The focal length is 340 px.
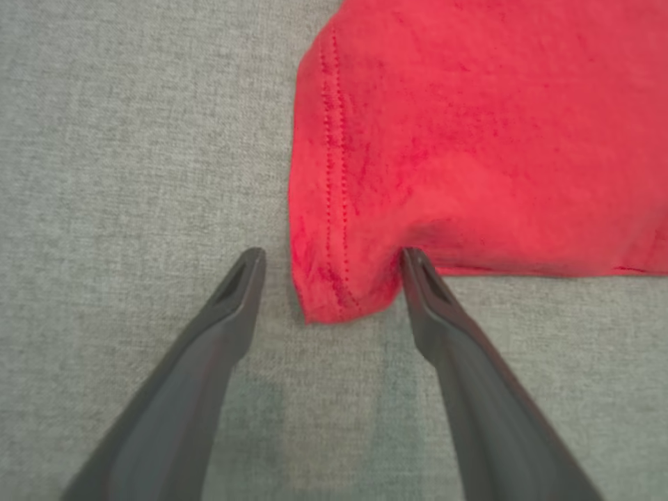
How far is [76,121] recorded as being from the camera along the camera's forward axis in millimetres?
96

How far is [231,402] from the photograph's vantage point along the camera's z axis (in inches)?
3.59

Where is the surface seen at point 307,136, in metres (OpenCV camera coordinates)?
(-0.009, -0.037, 0.108)

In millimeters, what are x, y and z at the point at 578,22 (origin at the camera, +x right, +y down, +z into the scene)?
(97, -91, 131)

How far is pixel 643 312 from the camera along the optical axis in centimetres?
12.2

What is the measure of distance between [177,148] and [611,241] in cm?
14.8

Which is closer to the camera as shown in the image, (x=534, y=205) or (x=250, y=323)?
(x=250, y=323)

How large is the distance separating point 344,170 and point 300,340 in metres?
0.053

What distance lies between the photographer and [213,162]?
102 millimetres

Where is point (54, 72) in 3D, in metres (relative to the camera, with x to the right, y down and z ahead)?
(-0.087, -0.055, 0.098)

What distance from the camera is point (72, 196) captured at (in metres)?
0.091

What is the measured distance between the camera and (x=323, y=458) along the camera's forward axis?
9.4 centimetres

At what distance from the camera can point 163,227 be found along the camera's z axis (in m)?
0.095

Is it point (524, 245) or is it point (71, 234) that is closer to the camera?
point (71, 234)

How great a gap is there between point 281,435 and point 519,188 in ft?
0.350

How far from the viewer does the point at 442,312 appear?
8.1 cm

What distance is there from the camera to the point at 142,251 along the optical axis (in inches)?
3.64

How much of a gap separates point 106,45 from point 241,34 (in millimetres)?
44

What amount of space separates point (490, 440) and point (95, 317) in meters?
0.096

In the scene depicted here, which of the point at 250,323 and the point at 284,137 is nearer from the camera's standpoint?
the point at 250,323

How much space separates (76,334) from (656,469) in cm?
18.9
